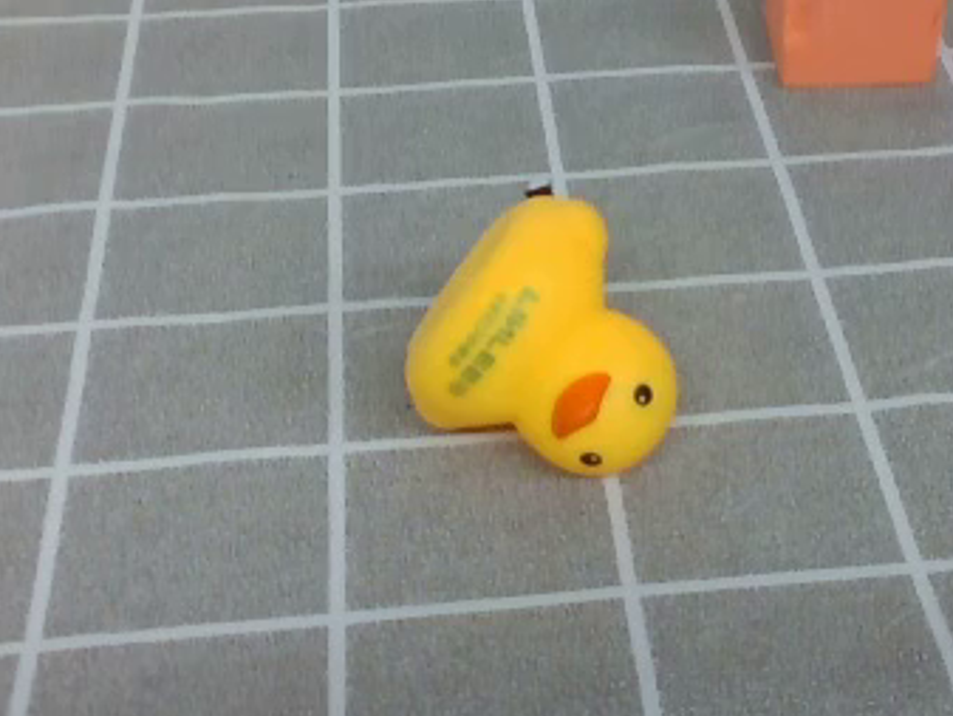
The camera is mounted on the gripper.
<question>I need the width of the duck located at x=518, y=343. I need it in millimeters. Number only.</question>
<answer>45</answer>
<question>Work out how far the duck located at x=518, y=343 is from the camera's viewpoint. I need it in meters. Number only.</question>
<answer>0.297</answer>
